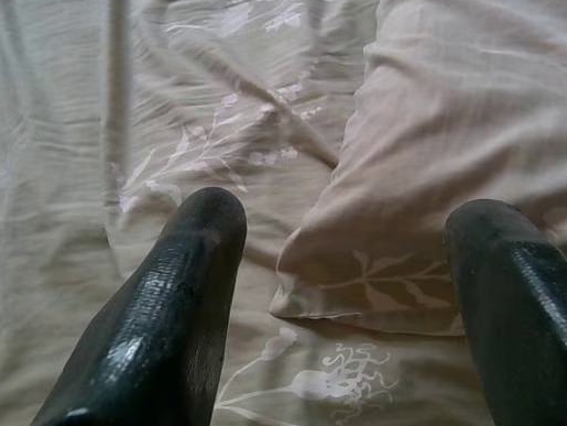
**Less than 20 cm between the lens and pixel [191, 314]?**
Yes

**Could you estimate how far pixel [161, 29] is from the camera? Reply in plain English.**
It's 52.5 cm away.

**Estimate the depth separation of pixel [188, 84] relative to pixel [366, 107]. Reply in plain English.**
13.6 cm more distance.

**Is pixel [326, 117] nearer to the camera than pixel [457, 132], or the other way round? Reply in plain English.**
That's pixel [457, 132].

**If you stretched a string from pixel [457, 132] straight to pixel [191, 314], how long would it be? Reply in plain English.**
Straight line: 26.0 cm.

